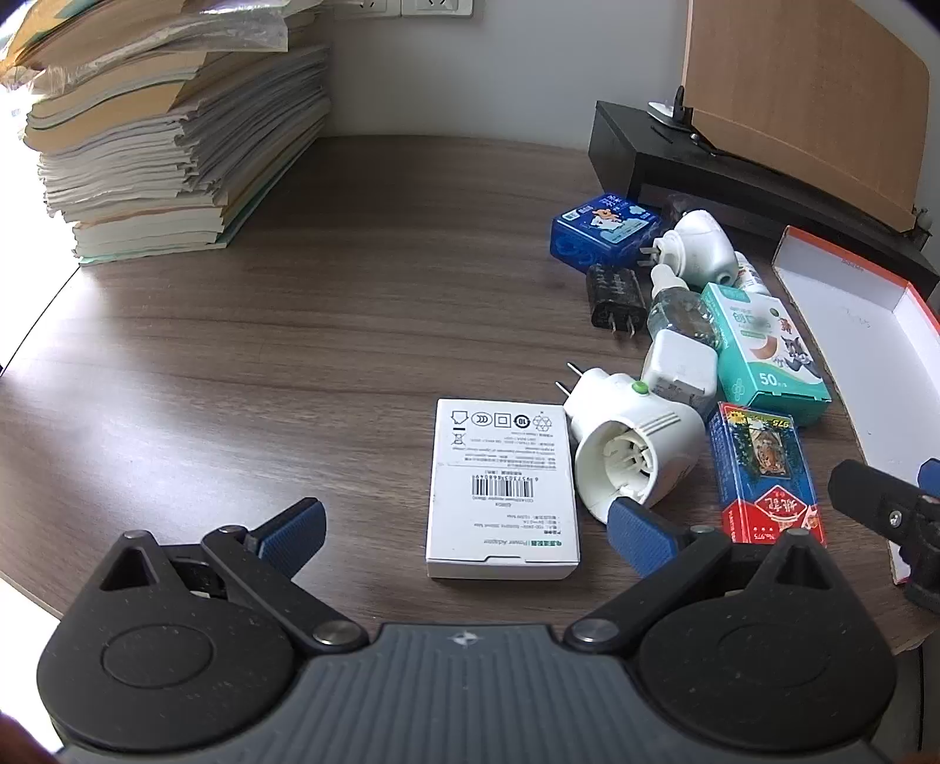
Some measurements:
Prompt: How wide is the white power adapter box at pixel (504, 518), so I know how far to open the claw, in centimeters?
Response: 5.8 centimeters.

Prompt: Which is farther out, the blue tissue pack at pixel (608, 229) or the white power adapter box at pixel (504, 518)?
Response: The blue tissue pack.

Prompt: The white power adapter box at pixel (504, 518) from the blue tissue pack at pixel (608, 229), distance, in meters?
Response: 0.231 meters.

